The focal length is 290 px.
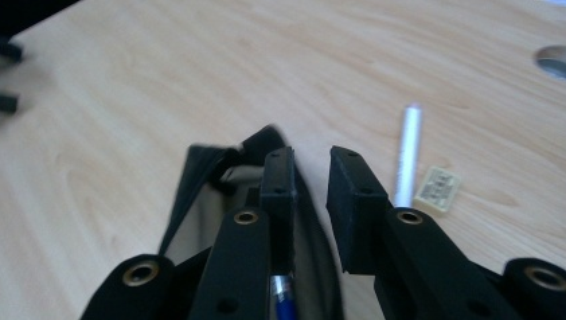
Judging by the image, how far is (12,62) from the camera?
1.218 ft

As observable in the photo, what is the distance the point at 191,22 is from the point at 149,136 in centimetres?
18.0

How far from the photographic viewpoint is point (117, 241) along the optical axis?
229mm

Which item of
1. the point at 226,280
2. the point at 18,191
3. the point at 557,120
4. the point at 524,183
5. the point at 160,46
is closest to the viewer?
the point at 226,280

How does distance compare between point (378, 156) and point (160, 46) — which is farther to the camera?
point (160, 46)

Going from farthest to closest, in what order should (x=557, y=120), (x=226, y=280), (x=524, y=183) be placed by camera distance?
1. (x=557, y=120)
2. (x=524, y=183)
3. (x=226, y=280)

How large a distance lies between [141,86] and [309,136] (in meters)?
0.197

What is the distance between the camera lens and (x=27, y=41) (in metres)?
0.394

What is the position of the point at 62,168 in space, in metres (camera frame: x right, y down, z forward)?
(-0.207, 0.008, 0.272)

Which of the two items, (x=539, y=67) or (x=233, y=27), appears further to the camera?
(x=233, y=27)

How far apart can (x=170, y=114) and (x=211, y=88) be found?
0.166 feet

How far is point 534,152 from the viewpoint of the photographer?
9.02 inches

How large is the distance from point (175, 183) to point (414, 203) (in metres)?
0.192

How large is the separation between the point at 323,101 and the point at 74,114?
262 mm

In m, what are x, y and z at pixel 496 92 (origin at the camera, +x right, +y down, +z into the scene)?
(0.194, -0.062, 0.263)

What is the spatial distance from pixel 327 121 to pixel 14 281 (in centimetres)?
28.0

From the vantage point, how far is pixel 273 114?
0.277 metres

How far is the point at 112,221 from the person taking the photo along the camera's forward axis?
23.8 cm

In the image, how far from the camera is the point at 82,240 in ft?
0.762

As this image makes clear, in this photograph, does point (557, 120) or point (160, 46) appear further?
point (160, 46)

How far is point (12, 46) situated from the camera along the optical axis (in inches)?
14.13

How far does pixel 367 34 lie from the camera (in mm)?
323

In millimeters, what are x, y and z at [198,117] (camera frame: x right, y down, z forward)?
(-83, -41, 285)
